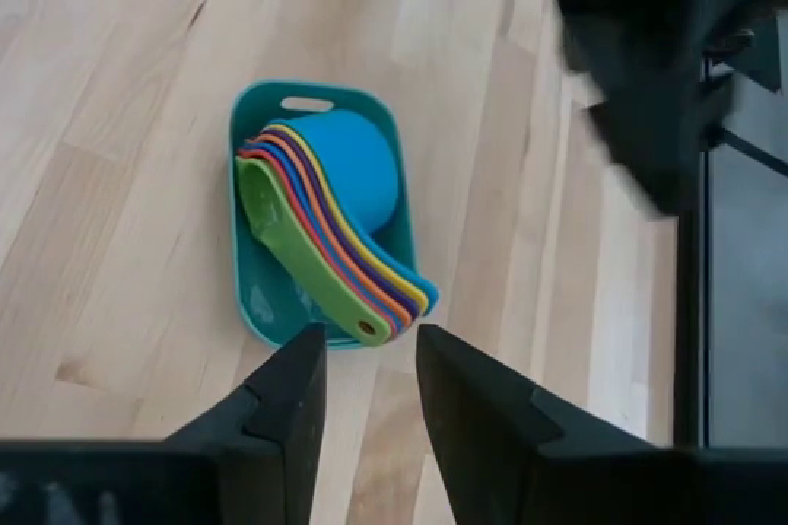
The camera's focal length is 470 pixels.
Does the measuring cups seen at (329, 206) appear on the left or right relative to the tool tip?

left

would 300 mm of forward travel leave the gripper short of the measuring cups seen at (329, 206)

no

